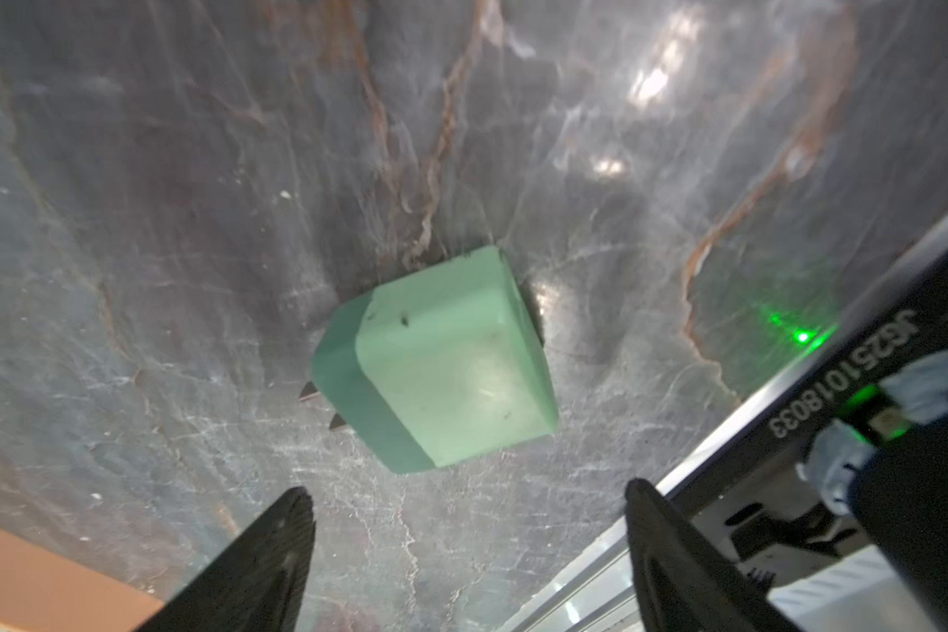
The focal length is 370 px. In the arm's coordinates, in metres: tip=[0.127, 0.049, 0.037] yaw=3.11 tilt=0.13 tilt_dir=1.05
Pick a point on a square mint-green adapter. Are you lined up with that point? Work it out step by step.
Square mint-green adapter: at (427, 361)
Going straight down, the gripper lands at: (474, 409)
Gap right in the picture ≈ -0.009 m
Gap up in the picture ≈ 0.044 m
Picture right, in the arm's axes = (cos(yaw), sin(yaw)) = (cos(3.11), sin(3.11)) = (-1.000, 0.032)
Picture up, in the arm's axes = (-sin(yaw), cos(yaw)) = (-0.032, -1.000)
Move = gap right * picture right + gap up * picture up = -0.009 * (-1.000, 0.032) + 0.044 * (-0.032, -1.000) = (0.008, -0.044) m
New position = tip + move = (0.127, 0.049) + (0.008, -0.044) = (0.135, 0.005) m
Distance to move = sqrt(0.008^2 + (-0.044)^2) = 0.045 m
Lined up (within 0.02 m)? 0.045 >= 0.02, so no
